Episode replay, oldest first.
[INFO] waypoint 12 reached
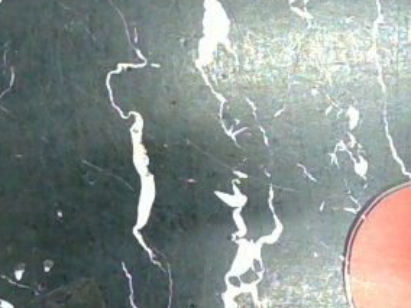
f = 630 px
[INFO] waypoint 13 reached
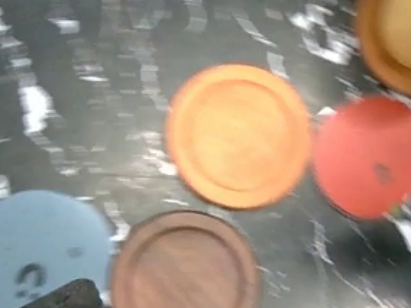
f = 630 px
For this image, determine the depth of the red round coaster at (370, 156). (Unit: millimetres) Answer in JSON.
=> {"value_mm": 405}
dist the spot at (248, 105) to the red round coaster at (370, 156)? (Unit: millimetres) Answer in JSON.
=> {"value_mm": 88}
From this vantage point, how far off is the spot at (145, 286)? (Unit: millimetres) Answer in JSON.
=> {"value_mm": 372}
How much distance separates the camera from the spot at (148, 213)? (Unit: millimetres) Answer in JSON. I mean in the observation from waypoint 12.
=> {"value_mm": 269}
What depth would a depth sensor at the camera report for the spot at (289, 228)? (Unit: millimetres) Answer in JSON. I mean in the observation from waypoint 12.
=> {"value_mm": 269}
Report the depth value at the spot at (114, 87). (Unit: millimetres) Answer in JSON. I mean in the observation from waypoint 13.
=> {"value_mm": 396}
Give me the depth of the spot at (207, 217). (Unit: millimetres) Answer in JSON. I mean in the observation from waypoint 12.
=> {"value_mm": 269}
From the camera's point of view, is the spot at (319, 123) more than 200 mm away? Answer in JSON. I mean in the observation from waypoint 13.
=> {"value": true}
